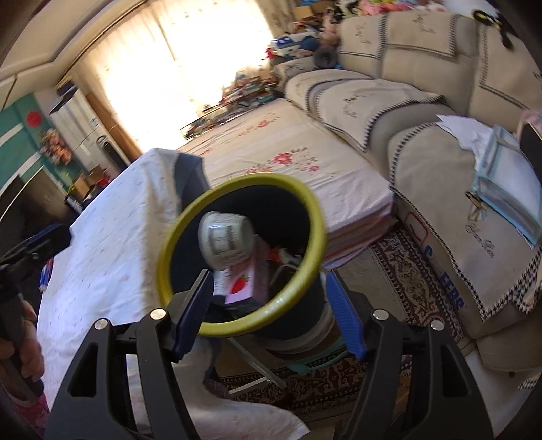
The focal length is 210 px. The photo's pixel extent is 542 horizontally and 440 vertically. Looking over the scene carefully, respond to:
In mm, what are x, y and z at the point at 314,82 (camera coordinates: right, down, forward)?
(320, -986, 1213)

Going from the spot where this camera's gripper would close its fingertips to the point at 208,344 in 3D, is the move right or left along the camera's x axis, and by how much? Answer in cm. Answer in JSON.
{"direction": "left", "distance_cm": 7.6}

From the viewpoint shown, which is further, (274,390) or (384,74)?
(384,74)

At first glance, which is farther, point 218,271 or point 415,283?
point 415,283

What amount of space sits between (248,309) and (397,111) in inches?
34.14

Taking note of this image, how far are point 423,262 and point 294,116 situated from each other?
4.747 feet

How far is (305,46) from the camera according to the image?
4.862ft

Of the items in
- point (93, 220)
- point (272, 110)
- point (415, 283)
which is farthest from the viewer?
point (272, 110)

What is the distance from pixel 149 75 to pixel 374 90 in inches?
103.55

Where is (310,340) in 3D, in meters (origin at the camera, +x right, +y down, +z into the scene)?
(0.083, 0.240, 0.366)

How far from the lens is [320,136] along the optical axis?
1229 millimetres

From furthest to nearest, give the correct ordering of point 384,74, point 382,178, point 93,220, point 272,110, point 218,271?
point 272,110, point 384,74, point 382,178, point 93,220, point 218,271

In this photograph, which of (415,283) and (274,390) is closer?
(274,390)

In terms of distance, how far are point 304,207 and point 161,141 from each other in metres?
2.963

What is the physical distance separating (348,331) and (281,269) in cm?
25.1

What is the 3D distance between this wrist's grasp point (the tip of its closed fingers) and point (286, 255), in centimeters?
21.9

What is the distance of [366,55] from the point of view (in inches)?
41.91

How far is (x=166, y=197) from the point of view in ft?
1.234

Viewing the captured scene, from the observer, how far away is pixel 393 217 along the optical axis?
0.801m

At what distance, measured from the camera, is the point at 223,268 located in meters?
0.305

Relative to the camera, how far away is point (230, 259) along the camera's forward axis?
0.290 m

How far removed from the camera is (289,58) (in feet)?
5.328

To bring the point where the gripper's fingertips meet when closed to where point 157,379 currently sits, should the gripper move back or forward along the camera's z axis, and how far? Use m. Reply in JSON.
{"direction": "back", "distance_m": 0.089}

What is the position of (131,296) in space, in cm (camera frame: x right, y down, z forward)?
(-14.9, 8.1, 17.9)

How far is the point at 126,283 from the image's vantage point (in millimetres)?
195

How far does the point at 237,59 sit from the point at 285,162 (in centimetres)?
198.1

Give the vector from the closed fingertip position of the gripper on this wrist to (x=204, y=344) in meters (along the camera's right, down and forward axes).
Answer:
(-0.080, 0.112, 0.083)
